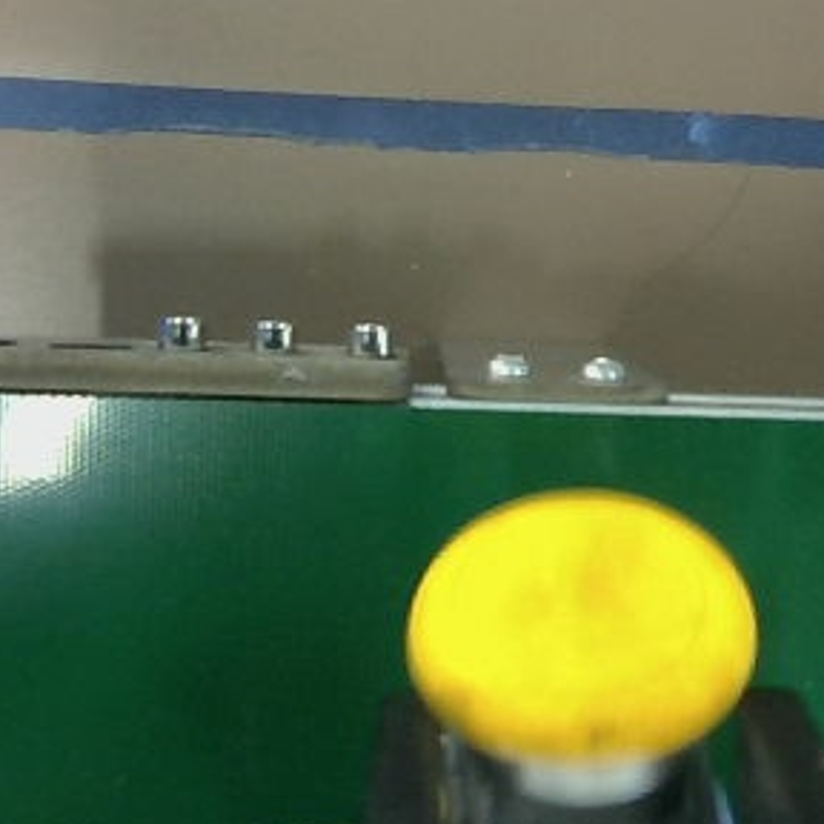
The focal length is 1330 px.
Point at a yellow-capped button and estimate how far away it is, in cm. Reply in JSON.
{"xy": [579, 628], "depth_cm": 15.6}
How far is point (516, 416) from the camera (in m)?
0.197
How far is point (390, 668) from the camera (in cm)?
19.9
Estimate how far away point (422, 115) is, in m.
0.262
